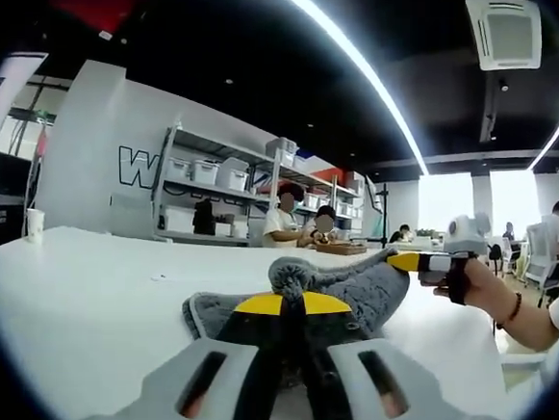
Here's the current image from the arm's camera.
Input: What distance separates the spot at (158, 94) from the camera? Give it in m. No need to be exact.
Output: 2.1 metres
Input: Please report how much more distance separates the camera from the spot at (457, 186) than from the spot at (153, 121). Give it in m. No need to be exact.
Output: 1.8 metres
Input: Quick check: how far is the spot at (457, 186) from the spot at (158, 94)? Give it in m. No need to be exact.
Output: 7.0 metres
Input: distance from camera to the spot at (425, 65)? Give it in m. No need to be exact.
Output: 1.5 metres
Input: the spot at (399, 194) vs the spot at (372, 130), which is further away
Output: the spot at (399, 194)
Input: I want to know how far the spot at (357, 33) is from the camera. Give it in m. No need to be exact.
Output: 1.5 metres
